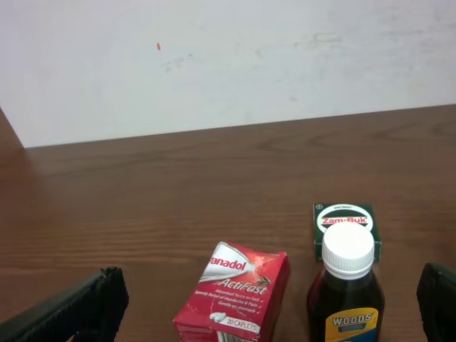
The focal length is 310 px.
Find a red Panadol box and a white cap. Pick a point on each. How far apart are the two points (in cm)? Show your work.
Red Panadol box: pixel (229, 313), depth ≈ 23.5 cm
White cap: pixel (348, 247), depth ≈ 17.8 cm
Difference across the image ≈ 9.9 cm
Depth difference = 23.5 - 17.8 = 5.7 cm
Distance = sqrt(difference across the image^2 + depth difference^2) = sqrt(9.9^2 + 5.7^2) = 11.4 cm
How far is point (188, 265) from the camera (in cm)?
32.8
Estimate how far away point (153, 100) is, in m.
0.596
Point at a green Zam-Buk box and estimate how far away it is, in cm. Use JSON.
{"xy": [331, 214], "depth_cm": 32.8}
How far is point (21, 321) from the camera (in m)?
0.061
